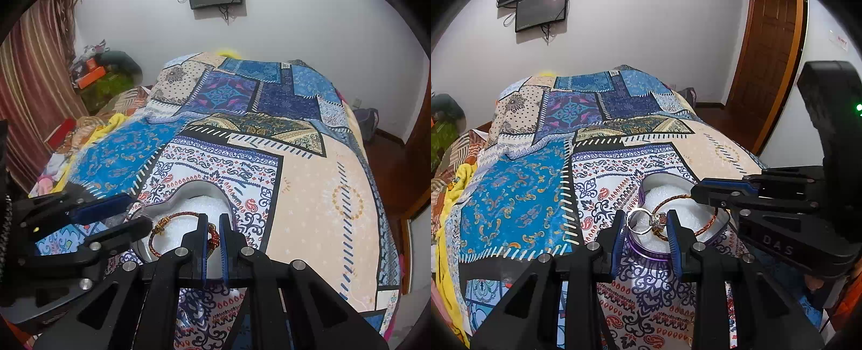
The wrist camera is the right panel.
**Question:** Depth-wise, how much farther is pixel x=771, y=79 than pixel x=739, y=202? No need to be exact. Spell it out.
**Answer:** forty-one inches

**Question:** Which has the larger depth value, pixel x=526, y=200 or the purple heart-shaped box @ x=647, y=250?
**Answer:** pixel x=526, y=200

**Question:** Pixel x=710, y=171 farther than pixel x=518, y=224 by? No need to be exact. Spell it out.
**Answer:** four inches

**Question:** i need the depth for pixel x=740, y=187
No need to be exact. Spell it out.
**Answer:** five inches

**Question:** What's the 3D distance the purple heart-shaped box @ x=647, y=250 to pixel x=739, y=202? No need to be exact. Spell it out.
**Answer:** three inches

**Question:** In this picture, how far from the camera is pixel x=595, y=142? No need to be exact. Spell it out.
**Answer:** ten inches

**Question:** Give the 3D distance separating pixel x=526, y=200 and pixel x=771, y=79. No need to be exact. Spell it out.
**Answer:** eighty inches

